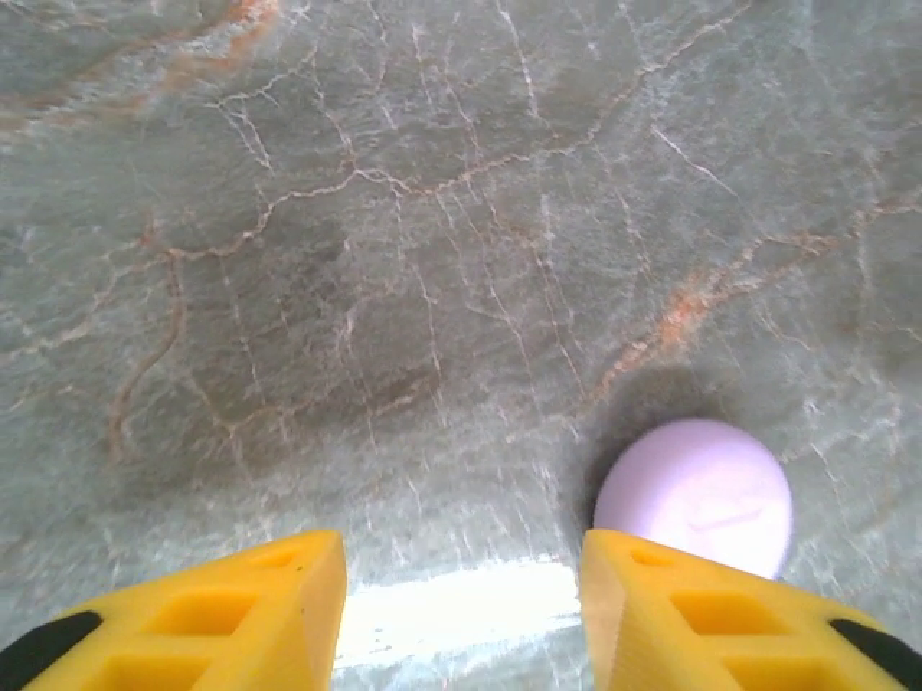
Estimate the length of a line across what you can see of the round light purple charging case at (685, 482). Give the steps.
Physical size ≈ 4.4 cm
Edge pixels: (616, 462), (791, 514)
Apparent size = sqrt((791 - 616)^2 + (514 - 462)^2) = 183 px
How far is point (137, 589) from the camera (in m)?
0.070
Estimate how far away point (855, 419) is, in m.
0.163
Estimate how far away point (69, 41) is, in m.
0.093
